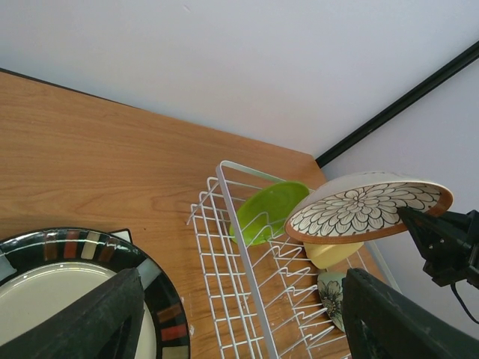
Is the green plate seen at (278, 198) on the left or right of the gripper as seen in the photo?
right
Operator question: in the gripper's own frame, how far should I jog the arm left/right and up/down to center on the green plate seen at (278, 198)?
right by 0.060 meters; down by 0.146 meters
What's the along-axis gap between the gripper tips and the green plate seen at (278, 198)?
approximately 0.334 meters
